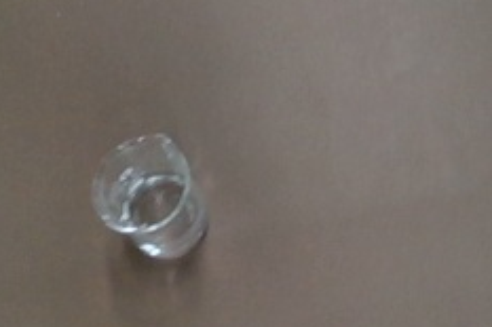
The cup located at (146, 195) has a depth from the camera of 0.452 metres.
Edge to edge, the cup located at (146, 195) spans 0.055 metres.
